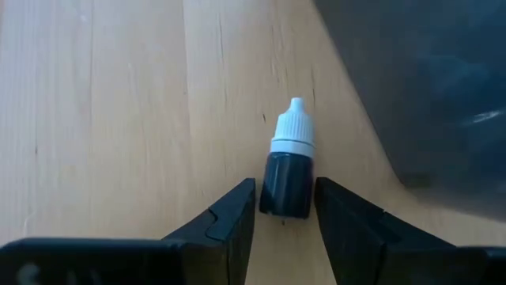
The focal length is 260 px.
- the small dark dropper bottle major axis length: 1.9 inches
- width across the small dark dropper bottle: 0.6 inches
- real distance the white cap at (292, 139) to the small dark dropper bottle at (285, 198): 0.8 inches
